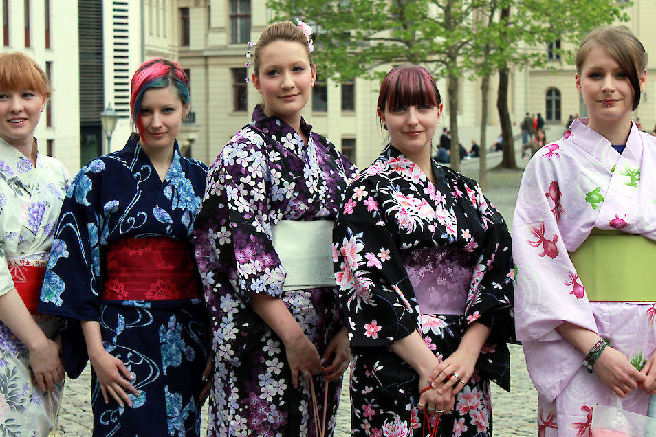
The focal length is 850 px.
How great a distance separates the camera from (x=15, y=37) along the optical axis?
18905mm

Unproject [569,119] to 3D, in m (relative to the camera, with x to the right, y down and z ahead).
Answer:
(12.13, -5.00, 42.89)

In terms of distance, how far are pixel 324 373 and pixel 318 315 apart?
7.9 inches

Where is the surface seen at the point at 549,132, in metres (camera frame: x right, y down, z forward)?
(10.73, -4.18, 41.23)

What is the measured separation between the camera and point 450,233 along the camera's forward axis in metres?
2.61

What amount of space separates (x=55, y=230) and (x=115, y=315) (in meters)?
0.42

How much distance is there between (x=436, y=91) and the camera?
8.92 ft

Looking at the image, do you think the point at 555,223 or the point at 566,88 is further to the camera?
the point at 566,88

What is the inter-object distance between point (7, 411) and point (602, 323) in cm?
200

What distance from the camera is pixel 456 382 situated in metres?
2.57

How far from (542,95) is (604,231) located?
154ft

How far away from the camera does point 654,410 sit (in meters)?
2.65

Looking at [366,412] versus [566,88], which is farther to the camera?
[566,88]

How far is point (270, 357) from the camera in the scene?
9.20 feet

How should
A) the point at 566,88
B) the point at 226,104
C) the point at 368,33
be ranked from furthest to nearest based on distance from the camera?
the point at 566,88
the point at 226,104
the point at 368,33

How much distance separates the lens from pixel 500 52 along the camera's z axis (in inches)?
690

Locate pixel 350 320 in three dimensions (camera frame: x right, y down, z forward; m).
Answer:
(0.07, 0.31, 2.62)

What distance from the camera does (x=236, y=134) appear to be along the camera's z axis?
289 cm

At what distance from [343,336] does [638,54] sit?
1322 millimetres

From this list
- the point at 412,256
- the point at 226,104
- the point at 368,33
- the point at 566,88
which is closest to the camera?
the point at 412,256

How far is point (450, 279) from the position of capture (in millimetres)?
2678

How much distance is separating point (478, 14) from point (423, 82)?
33447mm

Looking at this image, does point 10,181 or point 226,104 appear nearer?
point 10,181
